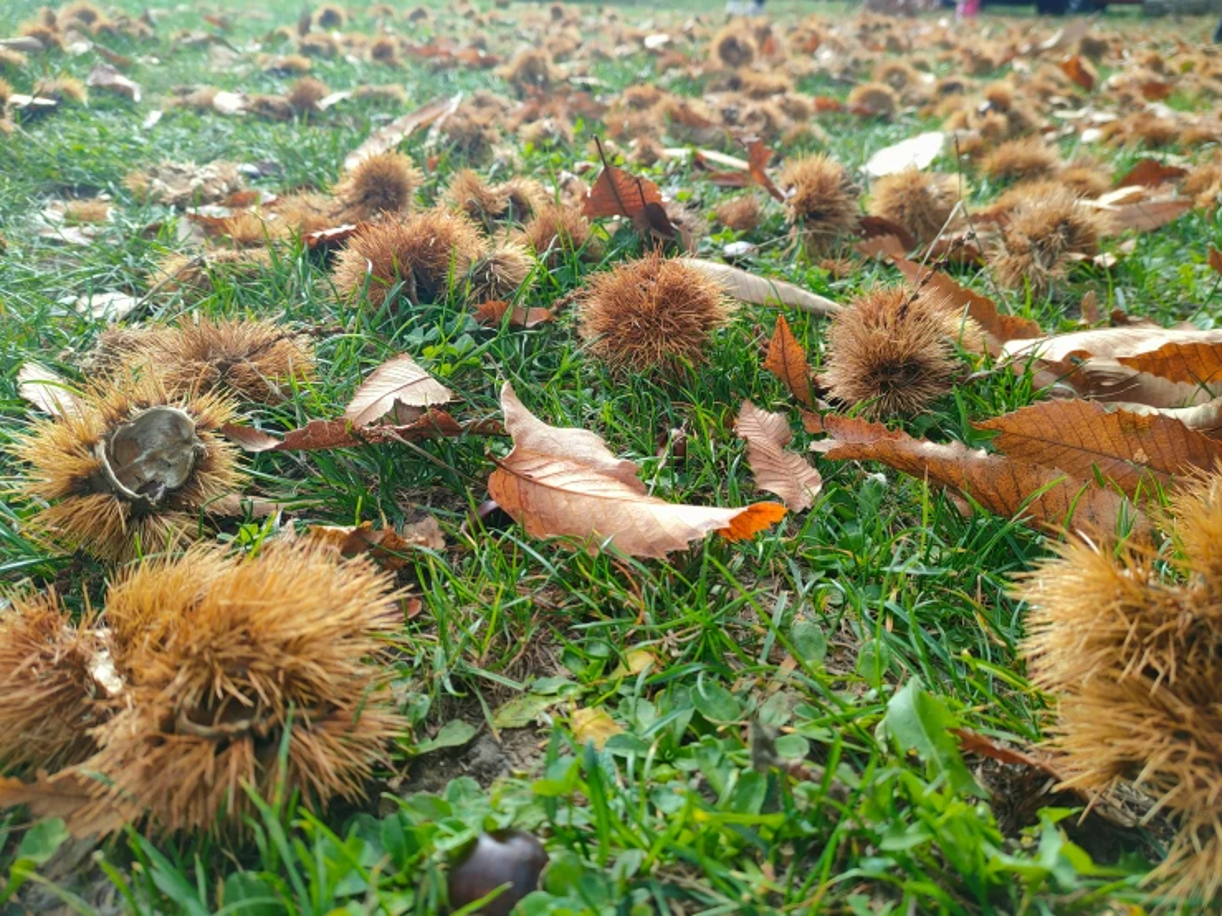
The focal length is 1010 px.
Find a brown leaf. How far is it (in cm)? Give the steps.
Position in the image: (981, 477)
Endpoints: (822, 427), (1146, 523)
Span in the image = √((1146 - 822)² + (523 - 427)²) = 338 px
Real span ≈ 11.1 cm
Depth = focal length × real span / span in the image = 1010 × 11.1 / 338 = 33.2 cm
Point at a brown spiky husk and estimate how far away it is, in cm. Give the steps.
Position in the image: (250, 685)
Endpoints: (105, 774), (392, 596)
Span in the image = √((392 - 105)² + (774 - 596)²) = 338 px
Real span ≈ 7.9 cm
Depth = focal length × real span / span in the image = 1010 × 7.9 / 338 = 23.6 cm
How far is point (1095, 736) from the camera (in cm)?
22.9
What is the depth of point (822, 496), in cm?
35.3
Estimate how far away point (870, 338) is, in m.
0.373
